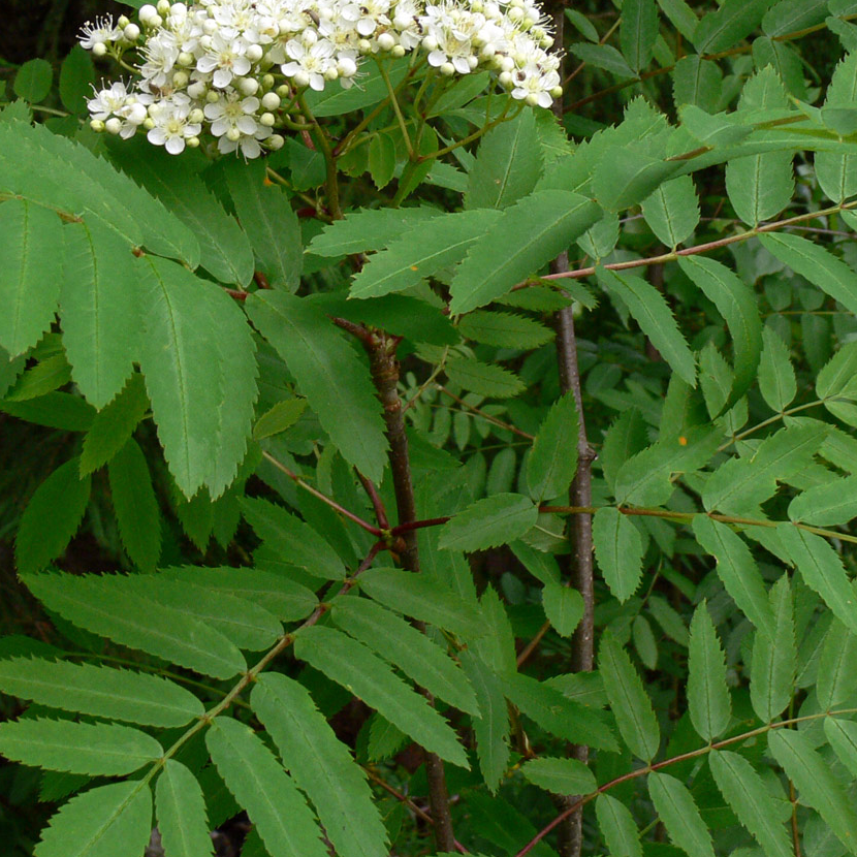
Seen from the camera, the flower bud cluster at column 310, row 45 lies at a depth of 0.380 m.
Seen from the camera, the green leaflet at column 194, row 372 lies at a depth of 0.310 m.
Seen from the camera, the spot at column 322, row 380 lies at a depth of 0.344 m.
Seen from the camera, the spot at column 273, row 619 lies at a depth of 0.365 m.
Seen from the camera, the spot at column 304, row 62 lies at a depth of 0.377 m.
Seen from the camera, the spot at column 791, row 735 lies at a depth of 0.442 m.
